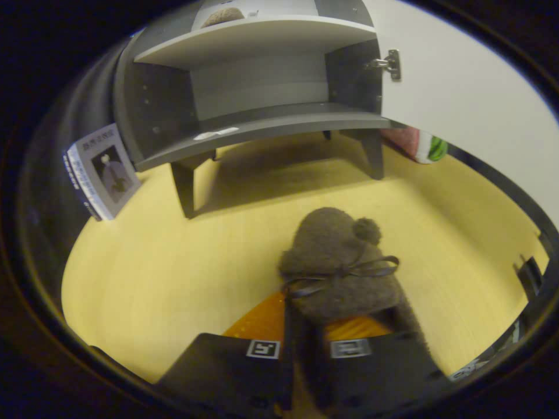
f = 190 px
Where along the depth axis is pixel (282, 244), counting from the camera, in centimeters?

Looks like 21.9cm.

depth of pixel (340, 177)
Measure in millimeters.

It's 323mm away.

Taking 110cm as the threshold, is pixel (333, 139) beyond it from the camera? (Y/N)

N.

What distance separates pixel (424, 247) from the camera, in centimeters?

Somewhere near 17.8cm.

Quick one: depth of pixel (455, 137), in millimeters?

It's roughly 114mm from the lens.

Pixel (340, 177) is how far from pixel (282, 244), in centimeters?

I'd say 18.6cm.

